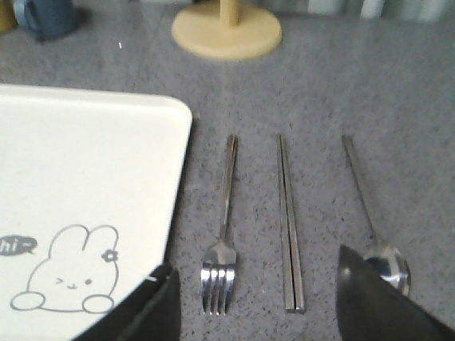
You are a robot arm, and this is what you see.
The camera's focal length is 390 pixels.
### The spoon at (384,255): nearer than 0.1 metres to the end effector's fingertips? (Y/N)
N

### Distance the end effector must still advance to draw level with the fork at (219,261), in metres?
Approximately 0.157 metres.

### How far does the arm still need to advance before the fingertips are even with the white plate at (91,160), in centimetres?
24.3 centimetres from the fingertips.

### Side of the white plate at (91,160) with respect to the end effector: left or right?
Left, as far as I can tell.

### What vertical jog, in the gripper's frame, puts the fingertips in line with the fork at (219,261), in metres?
In the end effector's frame, the vertical correction needed to align with the fork at (219,261) is 0.088 metres down.

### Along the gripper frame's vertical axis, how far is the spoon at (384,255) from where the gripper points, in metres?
The gripper's vertical error to the spoon at (384,255), expressed in its own frame, is 0.093 metres down.

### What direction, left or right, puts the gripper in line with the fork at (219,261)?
Hmm, left.

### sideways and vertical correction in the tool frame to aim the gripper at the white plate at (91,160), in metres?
The gripper should go 0.151 metres left and 0.036 metres down.

